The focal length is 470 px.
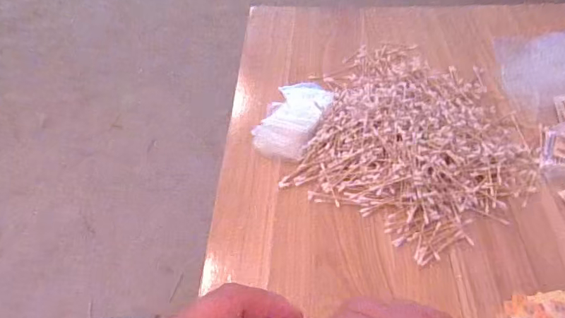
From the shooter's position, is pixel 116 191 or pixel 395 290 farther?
pixel 116 191

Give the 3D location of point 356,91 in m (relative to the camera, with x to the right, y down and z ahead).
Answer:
(0.118, -0.108, 0.748)

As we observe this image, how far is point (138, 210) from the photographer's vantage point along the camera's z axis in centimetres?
128.7

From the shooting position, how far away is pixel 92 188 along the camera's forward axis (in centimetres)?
133.3

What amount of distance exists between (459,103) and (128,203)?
3.058ft

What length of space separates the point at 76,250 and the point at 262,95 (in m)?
0.734

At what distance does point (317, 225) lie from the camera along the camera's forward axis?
60.1cm

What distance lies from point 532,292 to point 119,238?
999mm

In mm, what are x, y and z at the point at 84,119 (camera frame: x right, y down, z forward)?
(-657, -132, 1553)

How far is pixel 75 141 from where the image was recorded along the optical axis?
1.463 meters

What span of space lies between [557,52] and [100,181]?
1164 mm

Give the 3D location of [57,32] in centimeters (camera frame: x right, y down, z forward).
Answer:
(-94.0, -52.9, 195.7)

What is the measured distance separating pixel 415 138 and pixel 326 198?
148mm

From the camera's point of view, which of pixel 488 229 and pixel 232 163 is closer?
pixel 488 229

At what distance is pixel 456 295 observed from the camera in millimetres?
527

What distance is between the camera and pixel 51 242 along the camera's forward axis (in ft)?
3.988

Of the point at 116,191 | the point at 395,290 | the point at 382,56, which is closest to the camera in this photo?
the point at 395,290

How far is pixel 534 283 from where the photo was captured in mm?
538

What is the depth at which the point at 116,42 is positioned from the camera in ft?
6.401

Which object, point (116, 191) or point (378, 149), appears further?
point (116, 191)

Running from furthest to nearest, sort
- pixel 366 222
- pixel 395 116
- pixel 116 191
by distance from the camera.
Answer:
1. pixel 116 191
2. pixel 395 116
3. pixel 366 222

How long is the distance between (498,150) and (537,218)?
104mm

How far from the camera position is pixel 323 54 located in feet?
2.813
